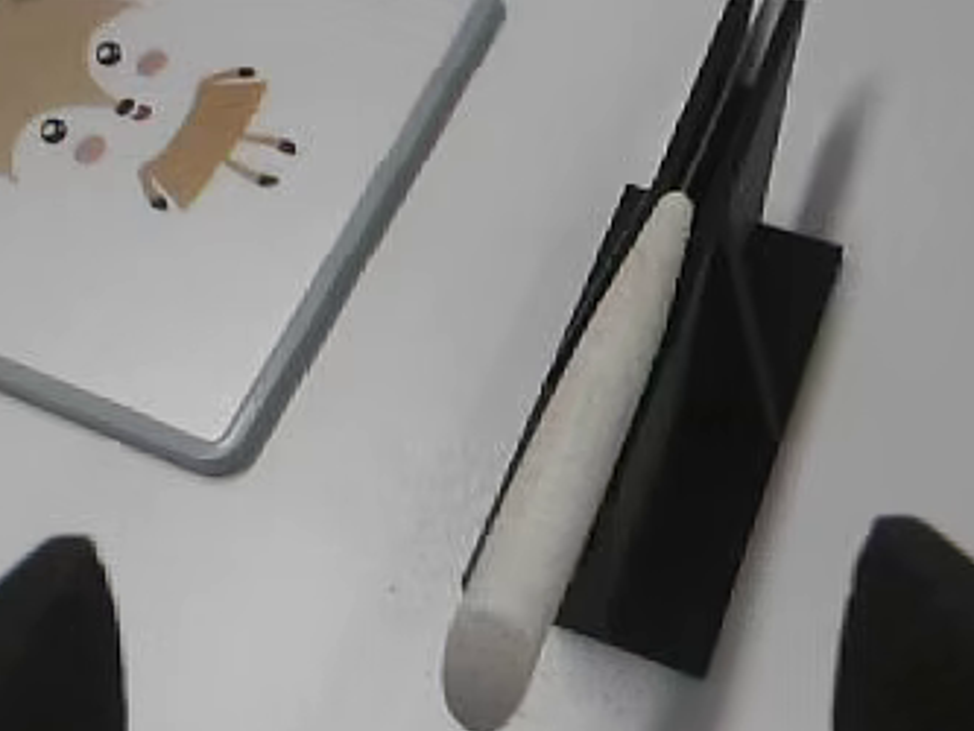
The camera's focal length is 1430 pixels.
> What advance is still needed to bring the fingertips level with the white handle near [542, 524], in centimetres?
15.1 centimetres in the pointing direction.
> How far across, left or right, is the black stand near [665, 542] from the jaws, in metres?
Best guess: 0.060 metres to the right.
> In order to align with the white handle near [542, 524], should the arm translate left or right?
I'd say right.
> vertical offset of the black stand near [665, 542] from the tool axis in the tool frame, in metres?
The TCP, moving up or down in the tool frame to center on the black stand near [665, 542], needs to go 0.166 metres down.
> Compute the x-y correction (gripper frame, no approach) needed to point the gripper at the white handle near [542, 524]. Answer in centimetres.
Go 1.4 centimetres to the right and 8.2 centimetres down.
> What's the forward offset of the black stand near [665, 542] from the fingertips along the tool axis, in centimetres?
About 27.5 centimetres.
